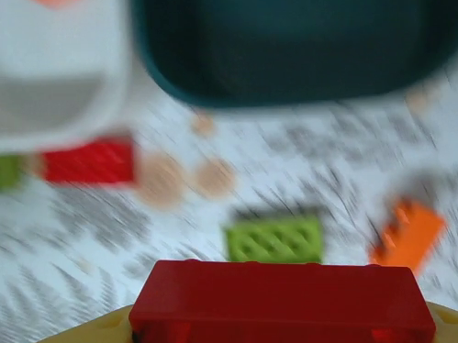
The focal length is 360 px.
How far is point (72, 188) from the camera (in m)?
0.269
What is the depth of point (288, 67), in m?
0.225
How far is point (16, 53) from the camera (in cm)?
26.3
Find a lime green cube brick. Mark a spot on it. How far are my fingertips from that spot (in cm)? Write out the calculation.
Where the fingertips would meet: pixel (278, 324), depth ≈ 9.3 cm
Lime green cube brick: pixel (291, 240), depth ≈ 23.0 cm
Forward = object depth - fingertip depth = 23.0 - 9.3 = 13.7 cm
Right of the fingertips ≈ 1.0 cm
Down from the fingertips ≈ -0.2 cm
Total distance = sqrt(forward^2 + right^2 + down^2) = sqrt(13.7^2 + 1.0^2 + (-0.2)^2) = 13.7 cm
